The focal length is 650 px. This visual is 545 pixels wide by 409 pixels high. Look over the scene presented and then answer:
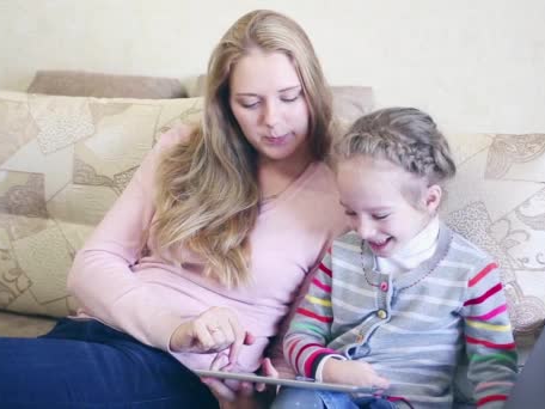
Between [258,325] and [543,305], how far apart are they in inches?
19.3

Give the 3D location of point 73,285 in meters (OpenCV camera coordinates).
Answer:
(-0.37, 0.15, 1.20)

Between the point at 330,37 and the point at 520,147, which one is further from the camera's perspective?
the point at 330,37

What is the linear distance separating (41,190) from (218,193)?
56 cm

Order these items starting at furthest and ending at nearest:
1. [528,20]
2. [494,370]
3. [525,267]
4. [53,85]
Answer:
[53,85], [528,20], [525,267], [494,370]

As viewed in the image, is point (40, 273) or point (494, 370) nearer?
point (494, 370)

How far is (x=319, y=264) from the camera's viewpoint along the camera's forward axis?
1.13 meters

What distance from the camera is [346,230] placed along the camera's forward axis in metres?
1.17

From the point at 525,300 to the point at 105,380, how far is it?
71 centimetres

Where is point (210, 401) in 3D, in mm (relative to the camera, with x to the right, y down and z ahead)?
(-106, 338, 1120)

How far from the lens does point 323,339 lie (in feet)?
3.52

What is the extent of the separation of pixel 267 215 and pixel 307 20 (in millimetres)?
603

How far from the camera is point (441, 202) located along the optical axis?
1.04 meters

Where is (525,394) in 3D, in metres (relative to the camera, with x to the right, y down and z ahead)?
(0.29, 0.22, 0.76)

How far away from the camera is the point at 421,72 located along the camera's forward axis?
148cm

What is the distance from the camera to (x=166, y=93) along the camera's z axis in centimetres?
166

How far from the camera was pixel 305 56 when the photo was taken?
1132mm

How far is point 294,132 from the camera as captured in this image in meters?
1.15

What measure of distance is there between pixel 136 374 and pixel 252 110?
1.61 feet

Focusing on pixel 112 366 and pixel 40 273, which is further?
pixel 40 273

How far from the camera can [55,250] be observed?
59.9 inches

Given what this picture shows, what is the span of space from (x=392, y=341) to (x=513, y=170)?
1.27 feet

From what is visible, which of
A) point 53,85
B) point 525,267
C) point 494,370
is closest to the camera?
point 494,370
